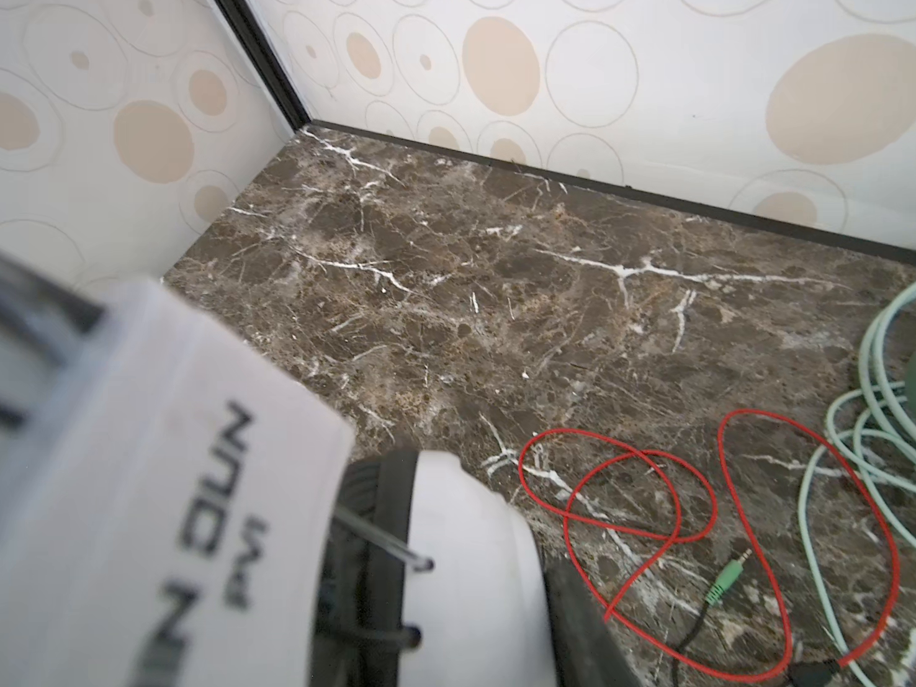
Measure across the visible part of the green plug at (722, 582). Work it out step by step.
Actual span: about 4.8 cm
Edges: (707, 603), (749, 548)
Span in the image = sqrt((749 - 707)^2 + (603 - 548)^2) = 69 px
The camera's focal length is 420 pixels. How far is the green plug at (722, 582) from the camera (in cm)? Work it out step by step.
Distance = focal length * actual span / span in the image = 420 * 4.8 / 69 = 29.2 cm
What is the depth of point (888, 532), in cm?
28.6
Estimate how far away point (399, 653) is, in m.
0.071
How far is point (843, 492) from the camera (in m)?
0.308
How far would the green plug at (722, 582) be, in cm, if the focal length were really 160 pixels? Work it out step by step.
Distance = focal length * actual span / span in the image = 160 * 4.8 / 69 = 11.1 cm
